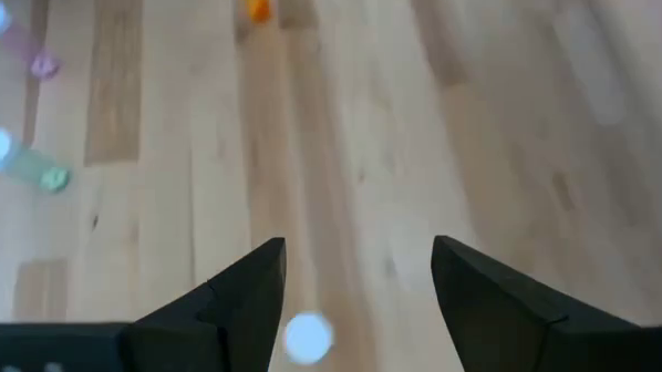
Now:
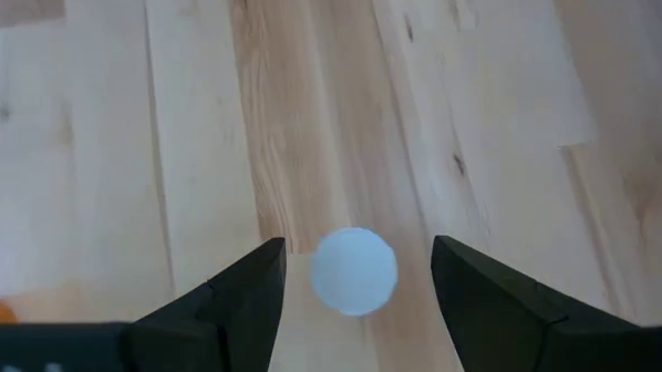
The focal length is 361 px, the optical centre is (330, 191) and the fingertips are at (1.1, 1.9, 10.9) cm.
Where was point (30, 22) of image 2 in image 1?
[117, 161]
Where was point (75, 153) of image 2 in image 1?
[139, 246]
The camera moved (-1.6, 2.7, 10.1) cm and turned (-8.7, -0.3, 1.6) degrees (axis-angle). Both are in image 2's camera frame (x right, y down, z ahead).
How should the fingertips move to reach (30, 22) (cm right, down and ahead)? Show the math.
Match in image 1: (117, 161)
Lens distortion: small
Without the rotation = (117, 161) rotated by (8.7, 0.3, -1.6) degrees = (113, 111)
Disparity in y = 111 - 22 = 89 px
Pixels from centre = 111 - 191 = -80 px
Depth = (focal length * move down - pixels from centre * move ahead) / disparity = (361 * 2.7 - (-80) * 10.1) / 89 = (974.7 - (-808)) / 89 = 1782.7 / 89 = 20.0 cm
Right of the camera ≈ -16.9 cm
Down from the camera ≈ -9.5 cm
From the fingertips = (right, down, depth) - fingertips = (-16.9, -9.5, 20.0) - (1.1, 1.9, 10.9) = (-18.0, -11.4, 9.1) cm
Between the fingers? no
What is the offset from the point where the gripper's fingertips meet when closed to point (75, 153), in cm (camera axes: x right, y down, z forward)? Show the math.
Match in image 1: (139, 246)
Lens distortion: small
Without the rotation = (139, 246) rotated by (8.7, 0.3, -1.6) degrees = (145, 196)
Disparity in x = 145 - 75 = 70 px
Pixels from centre = 145 - 330 = -185 px
Depth = (focal length * move right - pixels from centre * move ahead) / disparity = (361 * (-1.6) - (-185) * 10.1) / 70 = (-577.6 - (-1868.5)) / 70 = 1290.9 / 70 = 18.4 cm
Right of the camera = (x - centre x) * depth / focal length = (75 - 330) * 18.4 / 361 = -13.0 cm
Down from the camera = (y - centre y) * depth / focal length = (153 - 191) * 18.4 / 361 = -1.9 cm
From the fingertips = (right, down, depth) - fingertips = (-13.0, -1.9, 18.4) - (1.1, 1.9, 10.9) = (-14.1, -3.8, 7.5) cm
Between the fingers? no
